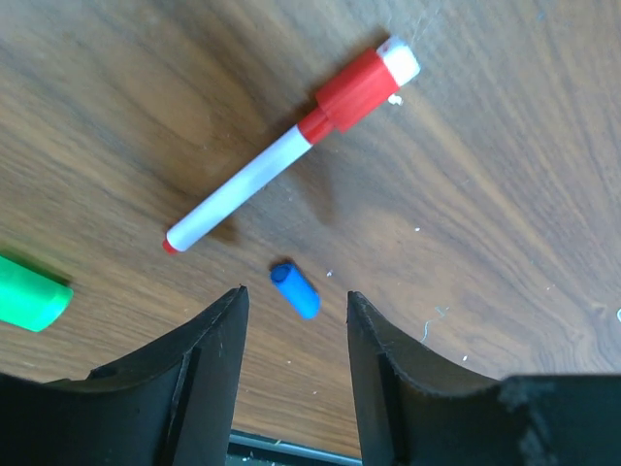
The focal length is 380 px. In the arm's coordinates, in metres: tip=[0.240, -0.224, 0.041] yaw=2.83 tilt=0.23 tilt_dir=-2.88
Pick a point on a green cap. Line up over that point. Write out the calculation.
Green cap: pixel (33, 300)
Where the gripper would land: (285, 249)
Error right in the picture ≈ -0.099 m
Error up in the picture ≈ 0.001 m
Picture right, in the arm's axes = (cos(yaw), sin(yaw)) = (cos(2.83), sin(2.83)) = (-0.952, 0.307)
Picture up, in the arm's axes = (-sin(yaw), cos(yaw)) = (-0.307, -0.952)
Move = error right × picture right + error up × picture up = -0.099 × (-0.952, 0.307) + 0.001 × (-0.307, -0.952) = (0.094, -0.031) m
New position = tip + move = (0.240, -0.224) + (0.094, -0.031) = (0.334, -0.255) m
Length of the move = √(0.094² + (-0.031)²) = 0.099 m
Lined up already (within 0.02 m)? 0.099 ≥ 0.02, so no
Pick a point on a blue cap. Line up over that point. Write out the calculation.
Blue cap: pixel (287, 279)
Where the gripper would land: (285, 249)
Error right in the picture ≈ 0.000 m
Error up in the picture ≈ -0.013 m
Picture right, in the arm's axes = (cos(yaw), sin(yaw)) = (cos(2.83), sin(2.83)) = (-0.952, 0.307)
Picture up, in the arm's axes = (-sin(yaw), cos(yaw)) = (-0.307, -0.952)
Move = error right × picture right + error up × picture up = 0.000 × (-0.952, 0.307) + (-0.013) × (-0.307, -0.952) = (0.004, 0.012) m
New position = tip + move = (0.240, -0.224) + (0.004, 0.012) = (0.244, -0.212) m
Length of the move = √(0.004² + 0.012²) = 0.013 m
Lined up already (within 0.02 m)? 0.013 < 0.02, so yes
